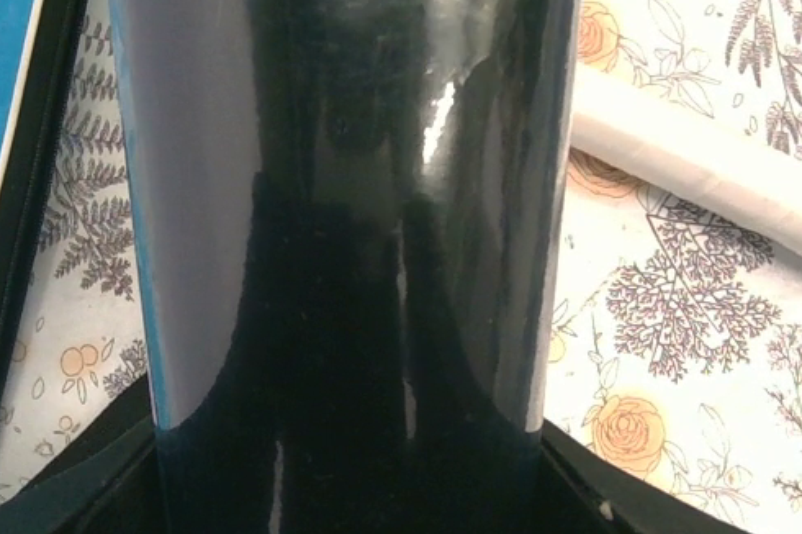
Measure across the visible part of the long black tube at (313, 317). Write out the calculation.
Actual size ≈ 5.6 cm
Endpoints: (146, 317), (547, 317)
Apparent size = 547 - 146 = 401 px
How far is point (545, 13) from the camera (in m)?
0.079
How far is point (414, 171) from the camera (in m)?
0.078
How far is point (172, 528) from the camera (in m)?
0.111
